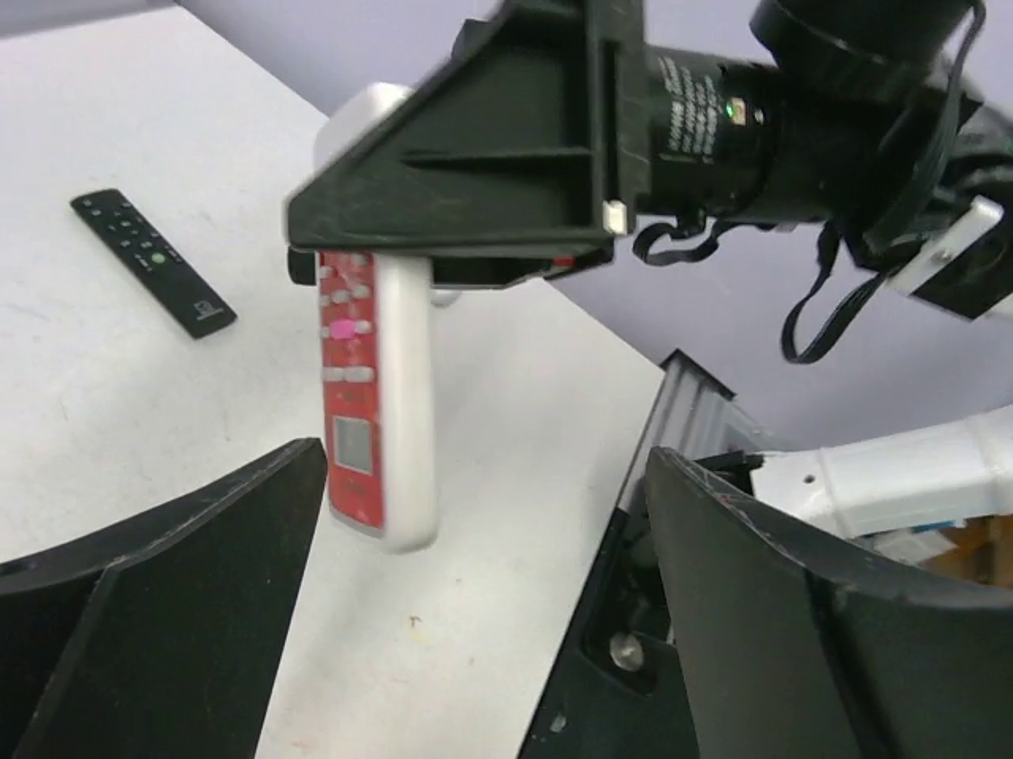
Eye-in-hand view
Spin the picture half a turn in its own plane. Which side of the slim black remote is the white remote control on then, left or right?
left
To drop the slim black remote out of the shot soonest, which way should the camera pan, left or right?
right
